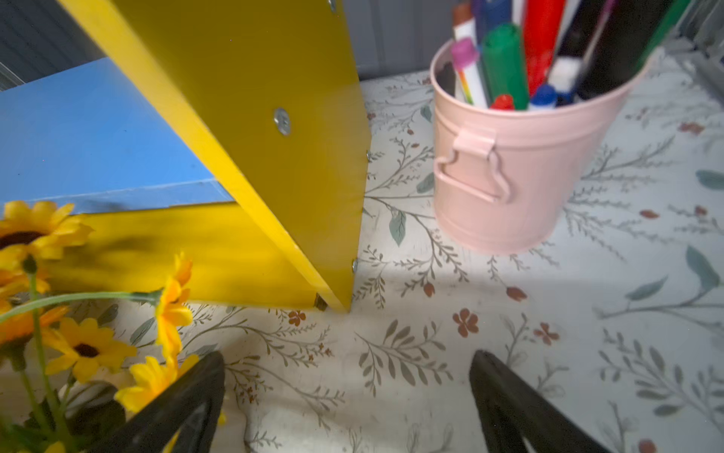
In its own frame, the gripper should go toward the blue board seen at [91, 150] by 162mm to the left and 56mm up.
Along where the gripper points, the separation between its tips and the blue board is 94mm.
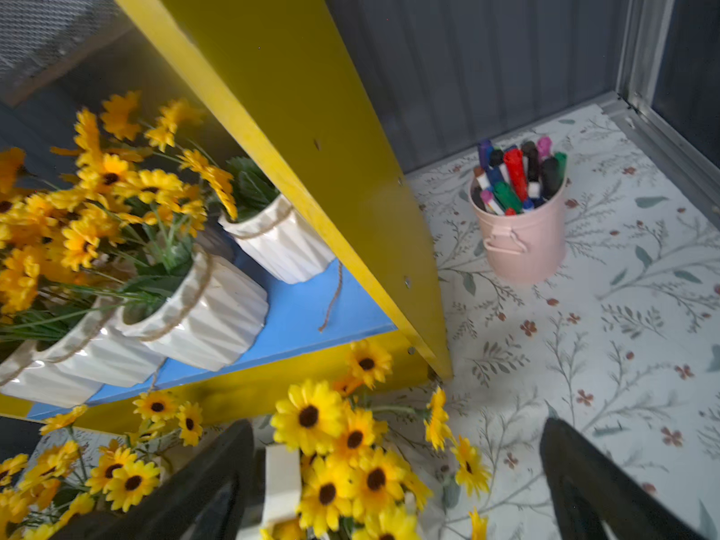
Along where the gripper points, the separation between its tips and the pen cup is 225mm.
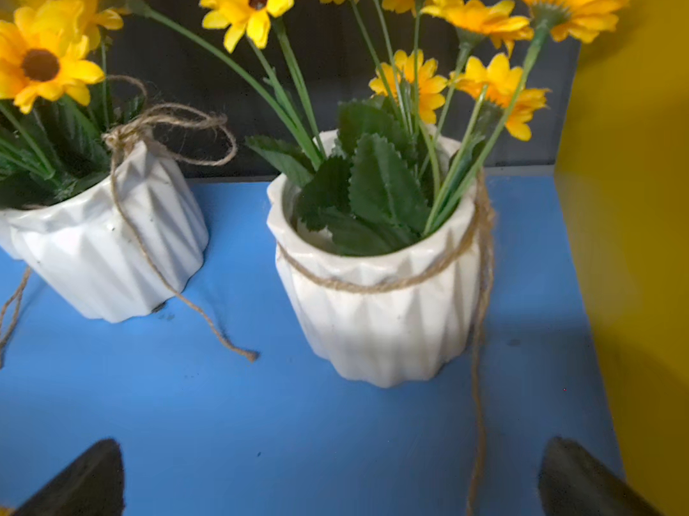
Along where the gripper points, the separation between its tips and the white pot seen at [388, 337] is 71mm.
